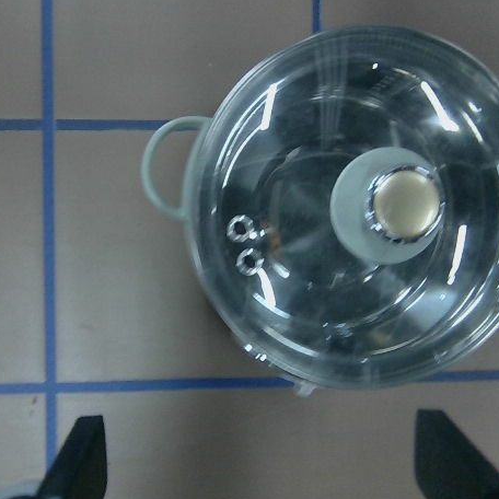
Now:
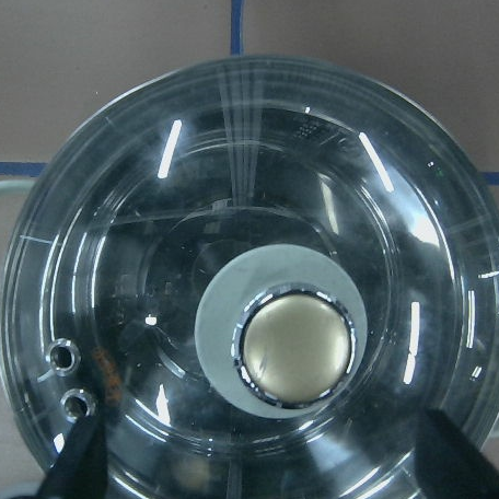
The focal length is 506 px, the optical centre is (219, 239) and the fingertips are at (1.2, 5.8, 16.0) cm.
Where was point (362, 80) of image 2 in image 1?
[431, 39]
